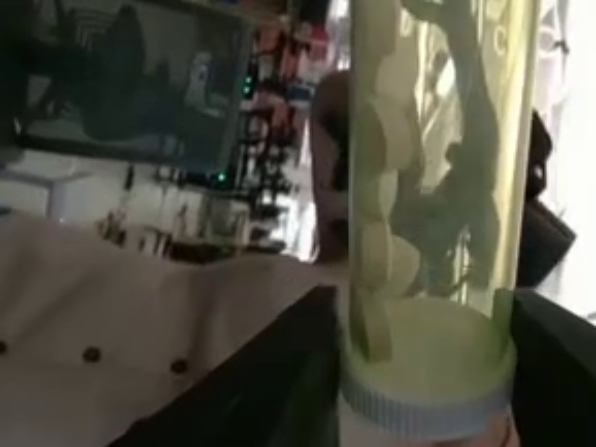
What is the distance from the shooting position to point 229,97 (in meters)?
2.29

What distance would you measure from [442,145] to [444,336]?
0.087 ft

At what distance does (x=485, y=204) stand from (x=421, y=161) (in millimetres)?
10

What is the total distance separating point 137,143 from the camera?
2341 millimetres

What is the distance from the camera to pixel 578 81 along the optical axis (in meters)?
4.39

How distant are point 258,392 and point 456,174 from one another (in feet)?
0.11

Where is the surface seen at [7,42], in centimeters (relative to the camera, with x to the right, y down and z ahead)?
(-74.0, -46.9, 177.1)

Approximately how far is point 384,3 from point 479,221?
29 millimetres

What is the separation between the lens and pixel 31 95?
212.2 cm

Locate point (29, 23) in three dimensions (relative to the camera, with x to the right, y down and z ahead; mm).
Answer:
(-742, -561, 1917)

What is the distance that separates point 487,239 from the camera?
0.08m

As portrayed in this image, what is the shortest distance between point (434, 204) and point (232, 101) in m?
2.26

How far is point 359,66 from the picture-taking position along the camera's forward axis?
79 mm

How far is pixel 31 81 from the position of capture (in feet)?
6.84

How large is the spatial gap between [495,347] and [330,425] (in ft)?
0.08

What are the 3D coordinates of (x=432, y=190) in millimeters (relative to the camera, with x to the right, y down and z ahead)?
(16, -4, 80)

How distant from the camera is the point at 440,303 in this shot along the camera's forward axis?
0.09m

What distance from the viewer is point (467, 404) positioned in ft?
0.29
